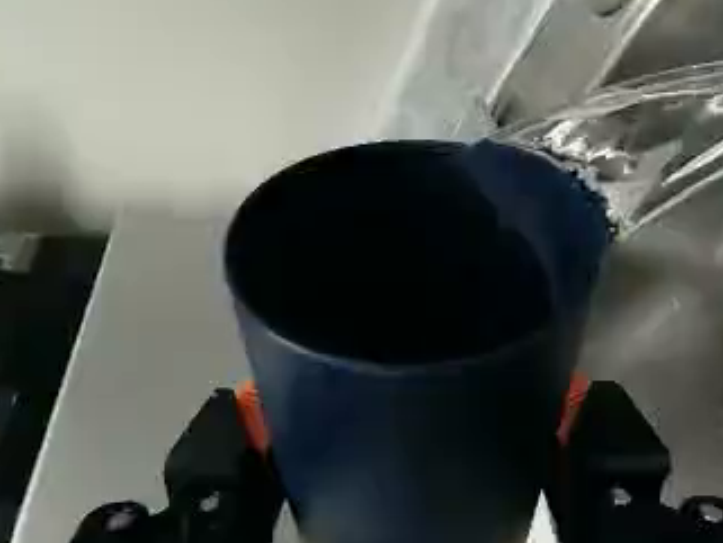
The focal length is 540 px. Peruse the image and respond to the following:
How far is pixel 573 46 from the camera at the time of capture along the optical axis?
386 mm

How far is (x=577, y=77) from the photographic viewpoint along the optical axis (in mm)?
376

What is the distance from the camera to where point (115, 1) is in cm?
47.0

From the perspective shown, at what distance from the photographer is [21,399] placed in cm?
45.9

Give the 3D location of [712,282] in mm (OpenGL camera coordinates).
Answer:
(284, -9, -408)

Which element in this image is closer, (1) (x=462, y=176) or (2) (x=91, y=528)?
(2) (x=91, y=528)

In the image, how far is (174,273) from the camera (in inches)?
21.09

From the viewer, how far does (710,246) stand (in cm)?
41.3

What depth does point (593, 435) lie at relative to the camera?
12.4cm

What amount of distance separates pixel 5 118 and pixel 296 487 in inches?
23.56

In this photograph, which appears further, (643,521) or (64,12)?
(64,12)

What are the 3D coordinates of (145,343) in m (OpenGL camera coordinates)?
(-0.187, -0.063, -0.487)

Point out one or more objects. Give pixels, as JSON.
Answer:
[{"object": "dark blue cup", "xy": [424, 474]}]

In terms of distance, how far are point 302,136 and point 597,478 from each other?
51.7 cm

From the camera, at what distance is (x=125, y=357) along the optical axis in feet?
1.558

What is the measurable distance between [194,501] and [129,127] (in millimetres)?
533

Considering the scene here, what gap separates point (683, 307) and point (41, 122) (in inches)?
24.52

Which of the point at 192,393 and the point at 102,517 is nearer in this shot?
the point at 102,517
